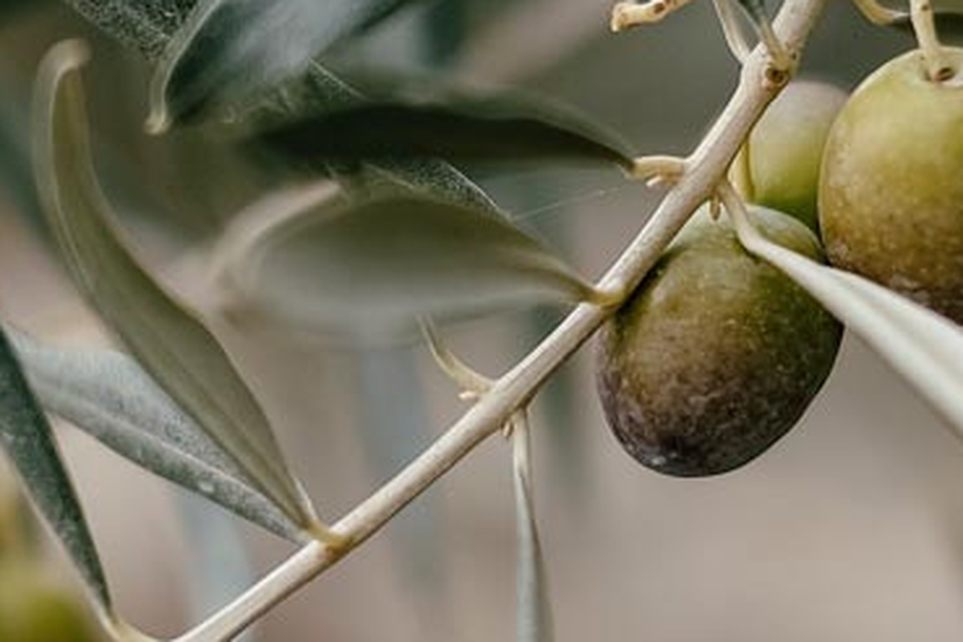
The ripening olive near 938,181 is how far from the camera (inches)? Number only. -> 9
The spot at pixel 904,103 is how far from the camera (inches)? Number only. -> 9
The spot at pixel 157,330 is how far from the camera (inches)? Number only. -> 9
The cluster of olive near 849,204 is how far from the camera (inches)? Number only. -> 9
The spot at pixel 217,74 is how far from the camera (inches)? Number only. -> 8
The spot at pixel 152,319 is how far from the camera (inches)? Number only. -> 9
